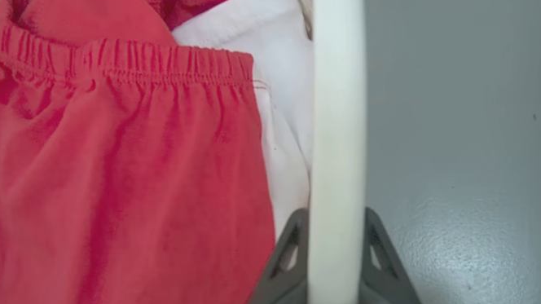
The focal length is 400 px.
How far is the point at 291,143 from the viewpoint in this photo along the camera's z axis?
167mm

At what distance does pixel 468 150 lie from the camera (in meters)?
0.208

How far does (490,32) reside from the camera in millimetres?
218

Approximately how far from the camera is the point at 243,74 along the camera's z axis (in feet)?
0.560

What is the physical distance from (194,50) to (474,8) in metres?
0.162

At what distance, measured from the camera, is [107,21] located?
0.179 m

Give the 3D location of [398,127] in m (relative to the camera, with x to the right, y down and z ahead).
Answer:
(0.072, -0.014, 0.220)

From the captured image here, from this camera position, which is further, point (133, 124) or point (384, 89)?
point (384, 89)

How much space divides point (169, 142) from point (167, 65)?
0.098ft

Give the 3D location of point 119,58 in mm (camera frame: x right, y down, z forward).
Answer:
(-58, -36, 167)

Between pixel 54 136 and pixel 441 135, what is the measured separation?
184 mm

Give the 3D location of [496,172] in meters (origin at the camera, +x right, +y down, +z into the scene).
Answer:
(0.121, 0.010, 0.201)

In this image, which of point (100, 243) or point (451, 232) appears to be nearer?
point (100, 243)

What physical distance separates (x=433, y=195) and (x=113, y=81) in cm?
16.2

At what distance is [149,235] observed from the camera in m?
0.158

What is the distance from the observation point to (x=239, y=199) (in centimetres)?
16.2

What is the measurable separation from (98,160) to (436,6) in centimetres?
19.6

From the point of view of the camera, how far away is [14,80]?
0.632ft

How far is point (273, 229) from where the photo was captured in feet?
0.534

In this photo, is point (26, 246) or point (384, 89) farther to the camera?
point (384, 89)

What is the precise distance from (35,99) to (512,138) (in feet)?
0.757
